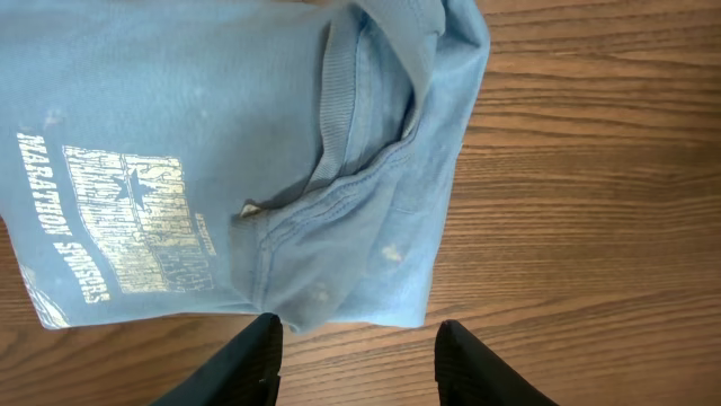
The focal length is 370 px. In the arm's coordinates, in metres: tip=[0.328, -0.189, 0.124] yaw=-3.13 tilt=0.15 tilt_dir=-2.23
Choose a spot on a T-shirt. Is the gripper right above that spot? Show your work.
T-shirt: pixel (231, 131)
Going straight down, the gripper lands at: (343, 207)
Gap right in the picture ≈ -0.053 m
Gap up in the picture ≈ 0.038 m
Picture right, in the arm's axes = (cos(yaw), sin(yaw)) = (cos(-3.13), sin(-3.13)) = (-1.000, -0.012)
Picture up, in the arm's axes = (-sin(yaw), cos(yaw)) = (0.012, -1.000)
Move = gap right · picture right + gap up · picture up = -0.053 · (-1.000, -0.012) + 0.038 · (0.012, -1.000) = (0.053, -0.037) m
Target = tip + move = (0.328, -0.189) + (0.053, -0.037) = (0.381, -0.226) m
Length of the move = √(0.053² + (-0.037)²) = 0.065 m
Lined up (within 0.02 m)? 0.065 ≥ 0.02, so no
